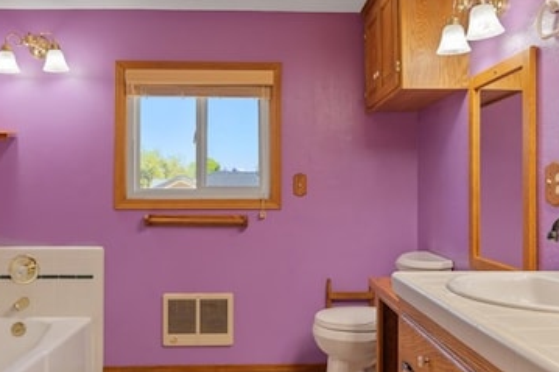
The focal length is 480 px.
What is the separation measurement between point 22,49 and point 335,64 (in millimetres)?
1974

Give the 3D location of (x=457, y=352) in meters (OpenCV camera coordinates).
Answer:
(0.39, 0.36, 1.04)

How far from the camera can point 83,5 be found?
294 centimetres

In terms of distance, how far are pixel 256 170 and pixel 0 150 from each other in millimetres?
1606

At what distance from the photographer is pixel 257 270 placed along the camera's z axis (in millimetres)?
3023

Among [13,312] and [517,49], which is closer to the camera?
[517,49]

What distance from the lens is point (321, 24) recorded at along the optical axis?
305 cm

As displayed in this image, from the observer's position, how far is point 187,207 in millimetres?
3004

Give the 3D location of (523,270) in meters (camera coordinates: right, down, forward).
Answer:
(0.91, 0.31, 1.79)

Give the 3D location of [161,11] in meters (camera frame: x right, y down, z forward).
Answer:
(-0.75, -1.10, 3.00)

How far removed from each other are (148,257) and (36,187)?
0.83 m

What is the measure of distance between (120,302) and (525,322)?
8.47ft

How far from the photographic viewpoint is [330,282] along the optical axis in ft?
9.95

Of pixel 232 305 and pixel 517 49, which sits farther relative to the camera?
pixel 232 305

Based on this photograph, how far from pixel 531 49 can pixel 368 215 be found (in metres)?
1.56

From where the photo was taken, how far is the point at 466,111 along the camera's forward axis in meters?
2.37

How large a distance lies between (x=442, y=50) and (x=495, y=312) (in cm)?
144

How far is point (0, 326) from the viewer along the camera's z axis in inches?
110

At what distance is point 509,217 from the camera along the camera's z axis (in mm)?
1928

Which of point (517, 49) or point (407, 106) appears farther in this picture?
point (407, 106)

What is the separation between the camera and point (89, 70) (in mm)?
2993
